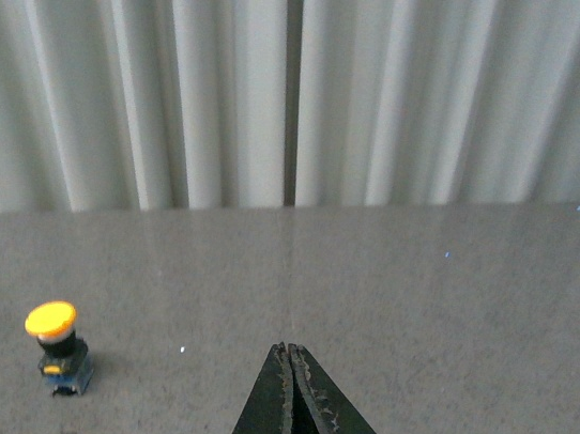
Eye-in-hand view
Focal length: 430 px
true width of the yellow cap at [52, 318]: 38 millimeters
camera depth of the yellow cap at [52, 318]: 336 millimeters
